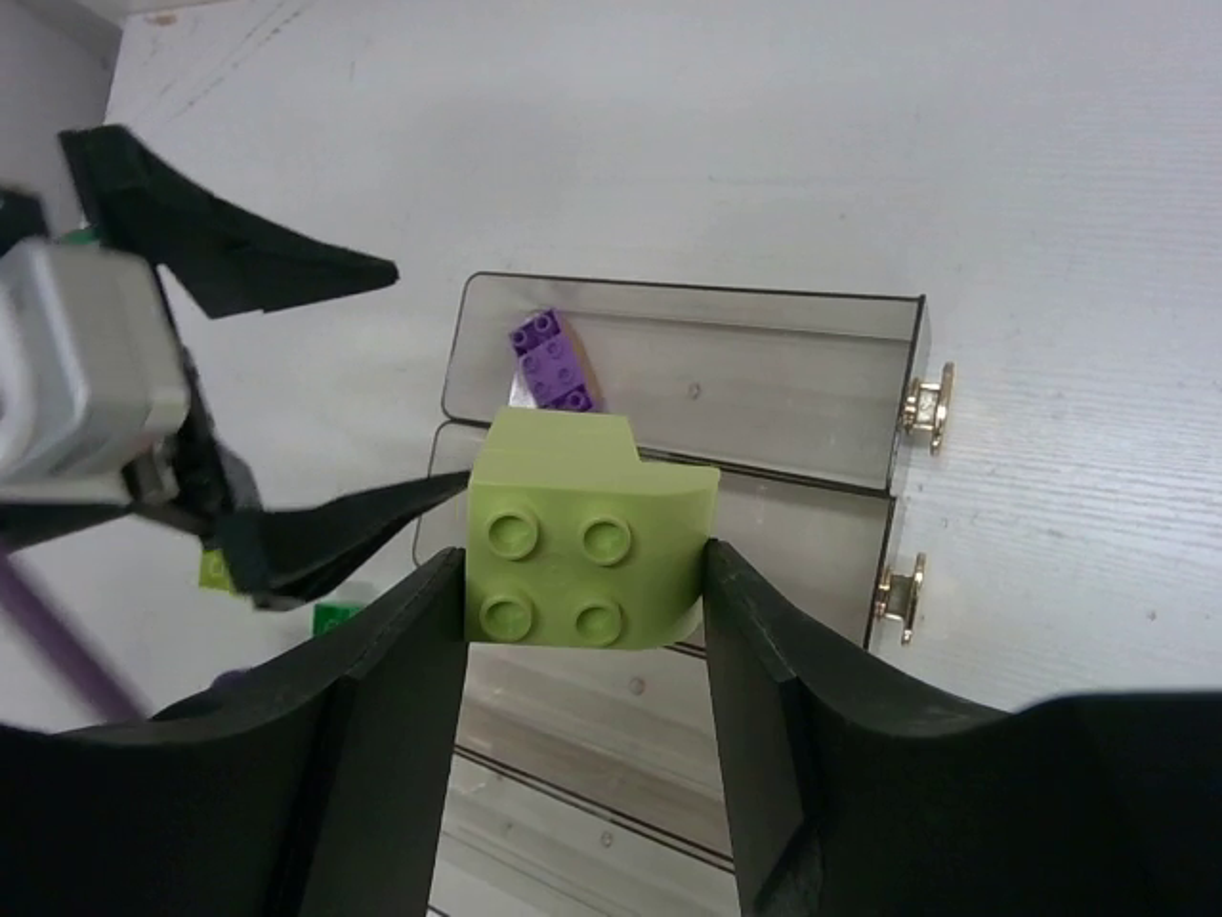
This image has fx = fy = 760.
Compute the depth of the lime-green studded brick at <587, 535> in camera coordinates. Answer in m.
Its depth is about 0.134 m.
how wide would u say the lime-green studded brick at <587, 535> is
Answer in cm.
4.4 cm, roughly.
